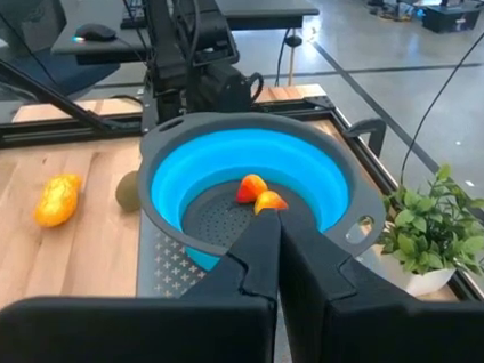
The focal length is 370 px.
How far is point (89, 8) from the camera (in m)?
1.31
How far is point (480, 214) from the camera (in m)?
1.83
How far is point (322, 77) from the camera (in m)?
3.08
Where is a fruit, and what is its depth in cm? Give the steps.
Pixel: (253, 186)
Edge pixels: (238, 201), (260, 178)
Apparent span = √((260 - 238)² + (201 - 178)²) = 32 px
Physical span ≈ 3.5 cm
Depth = focal length × physical span / apparent span = 370 × 3.5 / 32 = 40.5 cm
